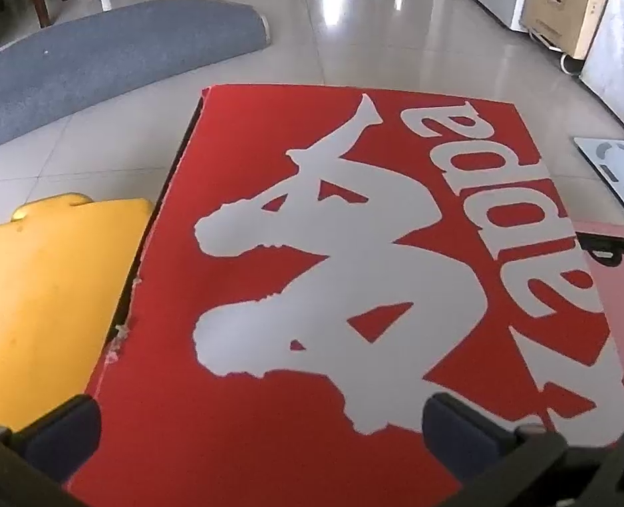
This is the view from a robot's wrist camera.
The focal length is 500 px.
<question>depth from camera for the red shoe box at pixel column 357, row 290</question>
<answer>23.1 centimeters</answer>
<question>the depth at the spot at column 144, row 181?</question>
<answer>87.3 centimeters</answer>
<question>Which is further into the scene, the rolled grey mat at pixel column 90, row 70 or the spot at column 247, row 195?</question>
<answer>the rolled grey mat at pixel column 90, row 70</answer>
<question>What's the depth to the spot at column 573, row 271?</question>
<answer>23.8 centimeters</answer>
